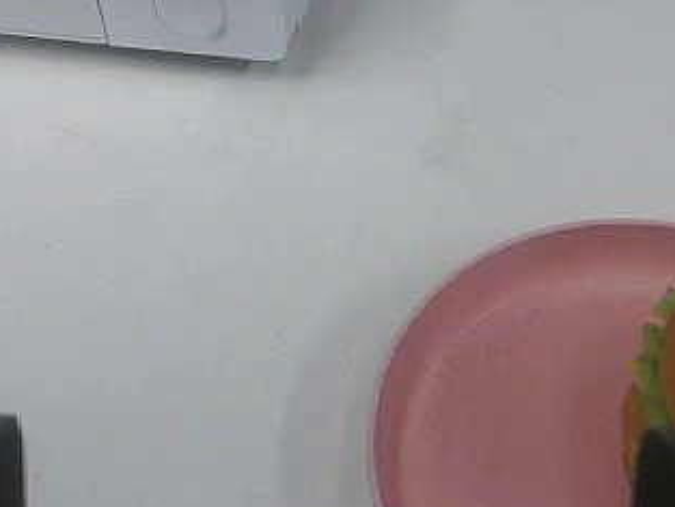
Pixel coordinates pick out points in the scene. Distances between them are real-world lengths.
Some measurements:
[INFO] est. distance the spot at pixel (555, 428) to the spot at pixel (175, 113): 247 millimetres
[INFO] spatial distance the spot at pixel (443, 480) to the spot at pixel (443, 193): 151 millimetres
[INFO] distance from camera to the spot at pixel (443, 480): 384 millimetres
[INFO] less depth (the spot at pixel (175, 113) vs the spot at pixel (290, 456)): the spot at pixel (290, 456)
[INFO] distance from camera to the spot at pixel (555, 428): 401 millimetres
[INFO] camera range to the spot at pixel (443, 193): 490 millimetres
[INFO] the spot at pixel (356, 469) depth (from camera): 401 millimetres
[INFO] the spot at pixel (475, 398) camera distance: 406 millimetres
